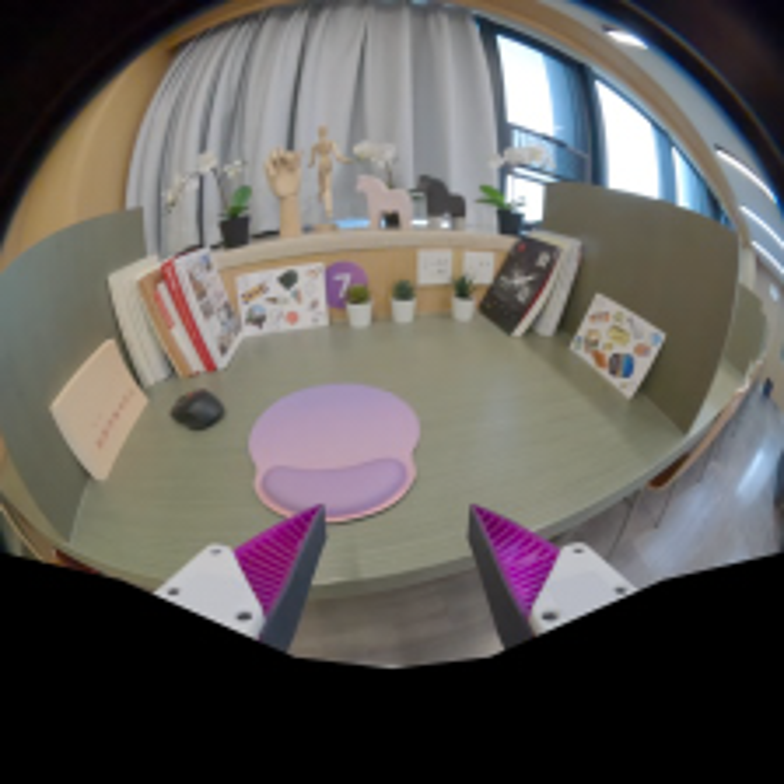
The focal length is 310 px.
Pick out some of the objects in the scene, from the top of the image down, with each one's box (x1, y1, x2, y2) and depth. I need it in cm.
- wooden mannequin figure: [308, 126, 354, 231]; 61.2 cm
- white orchid plant: [354, 140, 396, 189]; 64.7 cm
- white orchid plant: [476, 144, 553, 214]; 52.9 cm
- wooden mannequin figure: [266, 147, 301, 238]; 54.4 cm
- white orchid plant: [161, 150, 252, 220]; 58.8 cm
- small potted plant: [196, 150, 252, 248]; 57.9 cm
- pink horse figurine: [357, 175, 413, 228]; 66.7 cm
- black horse figurine: [416, 175, 466, 220]; 68.0 cm
- small potted plant: [476, 186, 525, 234]; 67.9 cm
- black book: [480, 238, 564, 336]; 63.9 cm
- red book: [161, 256, 217, 371]; 41.2 cm
- white sticker-covered card: [238, 262, 329, 336]; 66.3 cm
- small potted plant: [452, 273, 476, 322]; 70.8 cm
- small potted plant: [392, 280, 416, 322]; 69.5 cm
- small potted plant: [346, 284, 371, 329]; 67.7 cm
- white sticker-covered card: [570, 294, 665, 399]; 51.2 cm
- purple mouse pad: [248, 385, 420, 522]; 37.5 cm
- black computer mouse: [172, 388, 224, 430]; 39.9 cm

